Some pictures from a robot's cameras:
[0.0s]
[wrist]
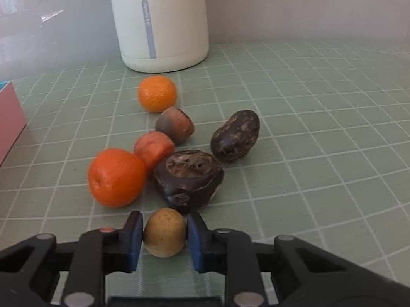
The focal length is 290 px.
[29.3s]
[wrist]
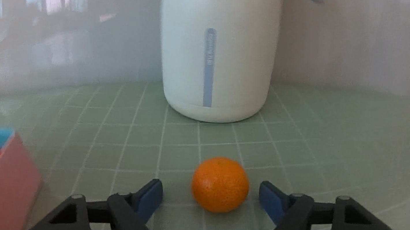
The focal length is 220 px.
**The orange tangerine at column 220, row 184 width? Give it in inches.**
1.6 inches

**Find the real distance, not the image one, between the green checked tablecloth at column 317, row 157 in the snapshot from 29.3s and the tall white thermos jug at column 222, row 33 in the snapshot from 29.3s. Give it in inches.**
6.0 inches

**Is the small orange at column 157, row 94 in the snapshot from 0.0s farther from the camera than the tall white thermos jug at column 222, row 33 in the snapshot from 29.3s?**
Yep

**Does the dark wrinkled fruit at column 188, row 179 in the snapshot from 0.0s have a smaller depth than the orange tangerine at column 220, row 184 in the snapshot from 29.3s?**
Nope

